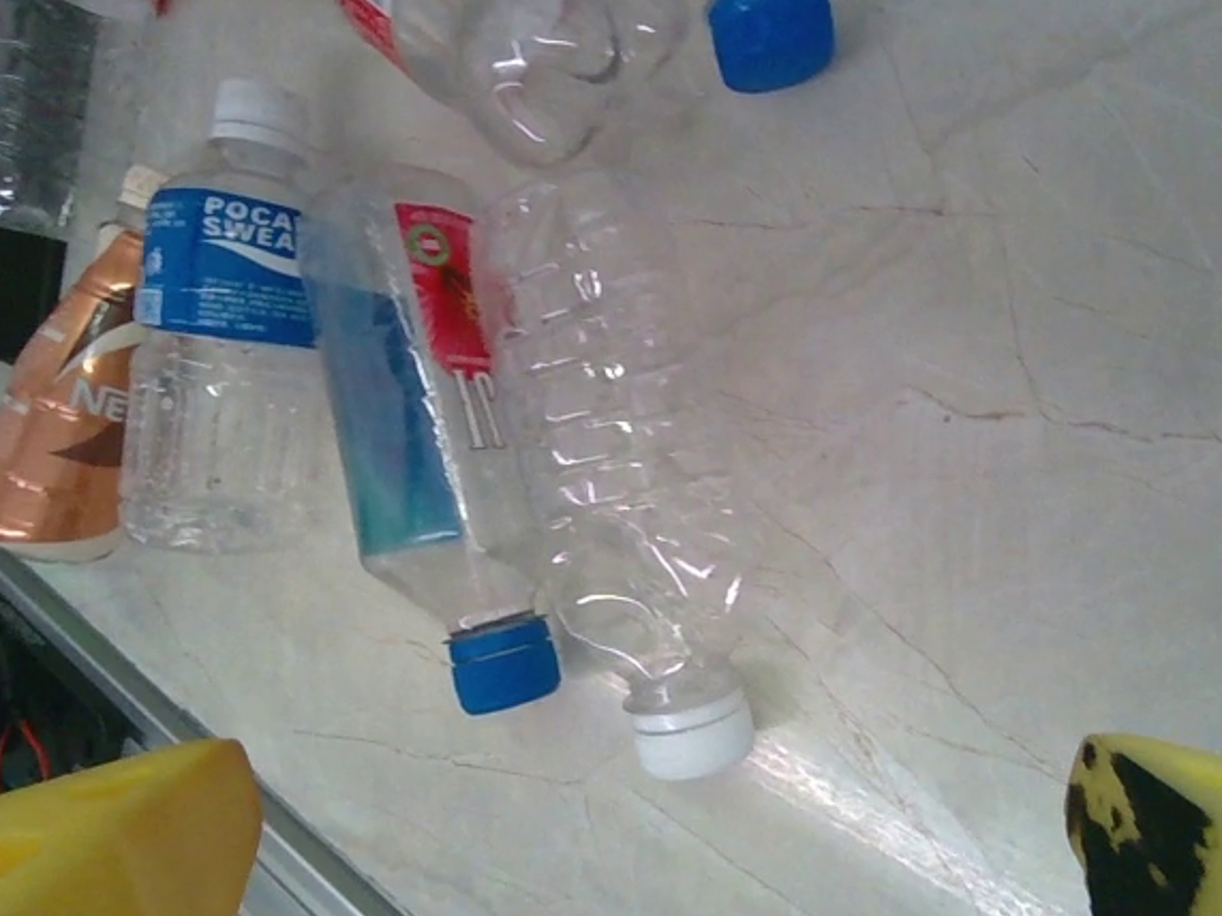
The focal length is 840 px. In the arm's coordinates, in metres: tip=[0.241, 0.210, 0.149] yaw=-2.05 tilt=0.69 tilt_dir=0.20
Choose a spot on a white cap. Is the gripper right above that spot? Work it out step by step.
White cap: at (696, 741)
Where the gripper would land: (910, 628)
Gap right in the picture ≈ -0.049 m
Gap up in the picture ≈ -0.028 m
Picture right, in the arm's axes = (cos(yaw), sin(yaw)) = (cos(-2.05), sin(-2.05)) = (-0.461, -0.887)
Picture up, in the arm's axes = (-sin(yaw), cos(yaw)) = (0.887, -0.461)
Move = gap right × picture right + gap up × picture up = -0.049 × (-0.461, -0.887) + (-0.028) × (0.887, -0.461) = (-0.002, 0.056) m
Target = tip + move = (0.241, 0.210) + (-0.002, 0.056) = (0.239, 0.266) m
Length of the move = √((-0.002)² + 0.056²) = 0.056 m
Lined up (within 0.02 m)? 0.056 ≥ 0.02, so no
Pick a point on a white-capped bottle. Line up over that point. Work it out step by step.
White-capped bottle: at (225, 392)
Where the gripper would land: (910, 628)
Gap right in the picture ≈ -0.210 m
Gap up in the picture ≈ 0.072 m
Picture right, in the arm's axes = (cos(yaw), sin(yaw)) = (cos(-2.05), sin(-2.05)) = (-0.461, -0.887)
Picture up, in the arm's axes = (-sin(yaw), cos(yaw)) = (0.887, -0.461)
Move = gap right × picture right + gap up × picture up = -0.210 × (-0.461, -0.887) + 0.072 × (0.887, -0.461) = (0.161, 0.153) m
Target = tip + move = (0.241, 0.210) + (0.161, 0.153) = (0.402, 0.363) m
Length of the move = √(0.161² + 0.153²) = 0.222 m
Lined up before moving (within 0.02 m)? 0.222 ≥ 0.02, so no
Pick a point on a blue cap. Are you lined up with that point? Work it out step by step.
Blue cap: at (769, 18)
Where the gripper would land: (910, 628)
Gap right in the picture ≈ -0.021 m
Gap up in the picture ≈ 0.149 m
Picture right, in the arm's axes = (cos(yaw), sin(yaw)) = (cos(-2.05), sin(-2.05)) = (-0.461, -0.887)
Picture up, in the arm's axes = (-sin(yaw), cos(yaw)) = (0.887, -0.461)
Move = gap right × picture right + gap up × picture up = -0.021 × (-0.461, -0.887) + 0.149 × (0.887, -0.461) = (0.142, -0.050) m
Target = tip + move = (0.241, 0.210) + (0.142, -0.050) = (0.383, 0.160) m
Length of the move = √(0.142² + (-0.050)²) = 0.151 m
Lined up (within 0.02 m)? 0.151 ≥ 0.02, so no
